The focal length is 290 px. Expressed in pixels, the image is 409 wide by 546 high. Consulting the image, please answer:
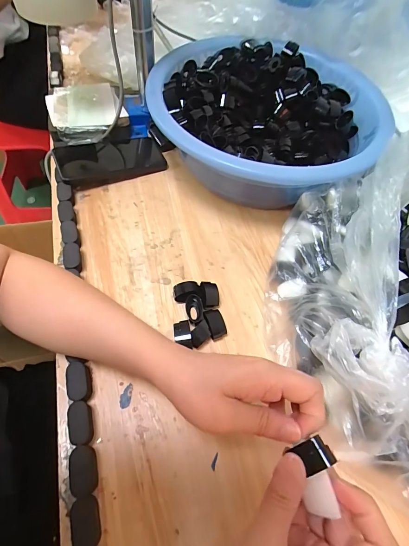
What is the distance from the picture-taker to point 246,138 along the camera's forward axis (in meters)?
0.470

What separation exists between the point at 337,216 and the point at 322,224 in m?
0.023

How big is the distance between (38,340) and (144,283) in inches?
5.21

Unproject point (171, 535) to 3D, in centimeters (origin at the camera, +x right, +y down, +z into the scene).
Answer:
(-2.8, 21.8, 24.3)

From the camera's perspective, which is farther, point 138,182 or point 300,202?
point 138,182

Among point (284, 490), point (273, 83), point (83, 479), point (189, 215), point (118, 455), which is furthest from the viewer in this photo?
point (273, 83)

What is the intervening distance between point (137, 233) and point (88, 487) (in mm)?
287

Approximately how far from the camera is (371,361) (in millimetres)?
219

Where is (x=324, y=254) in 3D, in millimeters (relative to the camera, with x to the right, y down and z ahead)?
(144, -22, 349)

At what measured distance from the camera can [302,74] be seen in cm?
49.2

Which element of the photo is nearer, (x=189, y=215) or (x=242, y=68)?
(x=189, y=215)

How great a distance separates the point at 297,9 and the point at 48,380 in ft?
2.477

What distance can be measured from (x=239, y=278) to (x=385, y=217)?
0.572ft

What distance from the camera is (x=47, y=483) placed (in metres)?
0.343

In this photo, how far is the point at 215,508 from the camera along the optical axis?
25.5 cm

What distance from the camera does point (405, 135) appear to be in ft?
1.280

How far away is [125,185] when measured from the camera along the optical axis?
0.455 meters

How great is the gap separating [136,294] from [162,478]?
7.50 inches

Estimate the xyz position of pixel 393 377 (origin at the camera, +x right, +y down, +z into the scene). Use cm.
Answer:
(12.8, 7.1, 19.8)

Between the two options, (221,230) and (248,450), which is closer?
(248,450)

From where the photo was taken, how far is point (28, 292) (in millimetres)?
259

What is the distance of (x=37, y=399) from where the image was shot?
1.264 feet

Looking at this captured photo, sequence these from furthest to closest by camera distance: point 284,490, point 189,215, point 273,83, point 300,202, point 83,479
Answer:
point 273,83 → point 189,215 → point 300,202 → point 83,479 → point 284,490
